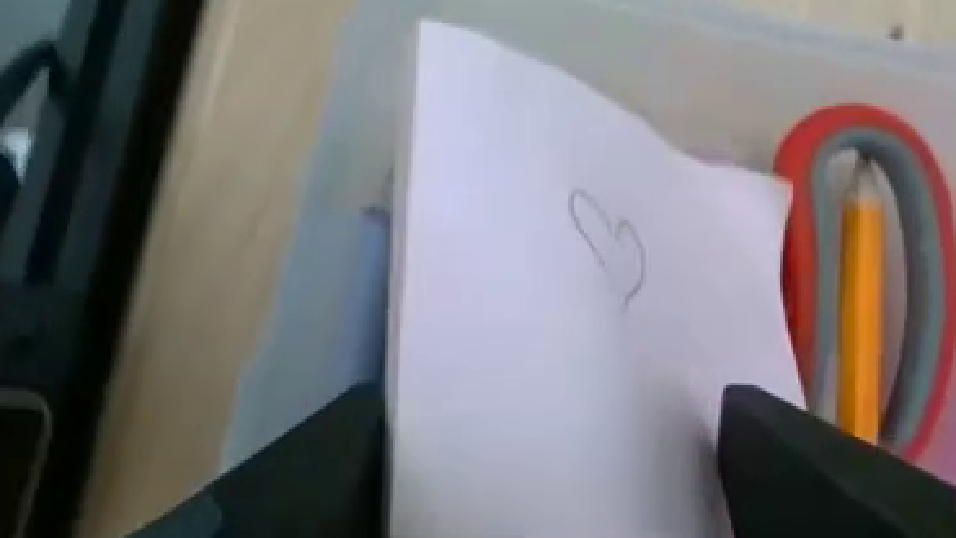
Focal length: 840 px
Keeping the notepad located at x=559, y=322 visible while masking the scissors located at x=918, y=283, from which side of the image should a card slide in: right or left?
Answer:
right
Would packing the scissors located at x=918, y=283 away shrink the tally of items left of the gripper in the camera's view?
Answer:
no
